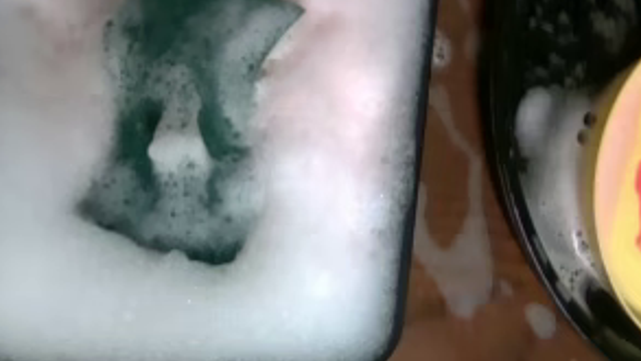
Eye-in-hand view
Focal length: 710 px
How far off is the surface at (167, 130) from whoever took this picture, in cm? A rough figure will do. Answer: 27
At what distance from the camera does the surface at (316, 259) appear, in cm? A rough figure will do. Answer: 29
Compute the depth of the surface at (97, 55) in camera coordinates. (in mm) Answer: 267
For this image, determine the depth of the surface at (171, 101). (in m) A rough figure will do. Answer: 0.27
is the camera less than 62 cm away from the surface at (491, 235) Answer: Yes.
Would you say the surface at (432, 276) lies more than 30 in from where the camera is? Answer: No.
